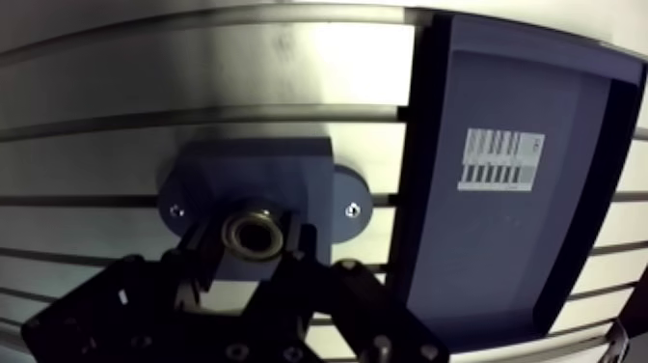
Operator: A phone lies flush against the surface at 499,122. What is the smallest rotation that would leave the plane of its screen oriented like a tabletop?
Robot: approx. 0 degrees
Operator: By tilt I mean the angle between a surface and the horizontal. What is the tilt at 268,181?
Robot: approx. 2 degrees
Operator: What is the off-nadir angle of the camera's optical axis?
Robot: approx. 27 degrees
